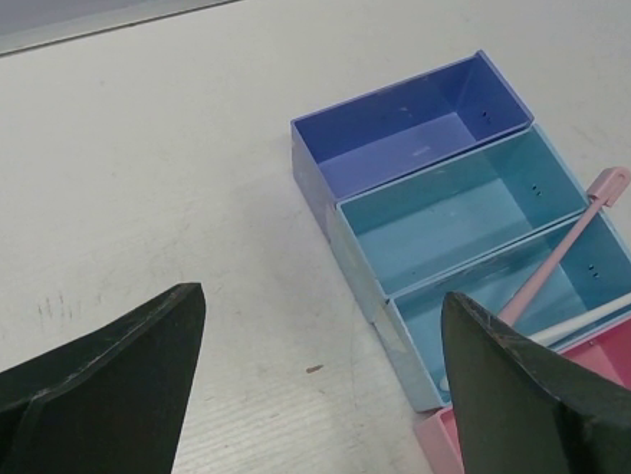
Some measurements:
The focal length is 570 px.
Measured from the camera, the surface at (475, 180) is 46 cm away.
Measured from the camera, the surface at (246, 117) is 49 cm away.
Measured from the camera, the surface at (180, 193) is 46 cm away.
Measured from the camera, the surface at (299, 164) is 43 cm away.
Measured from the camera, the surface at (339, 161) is 47 cm away.
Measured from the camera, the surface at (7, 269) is 43 cm away.
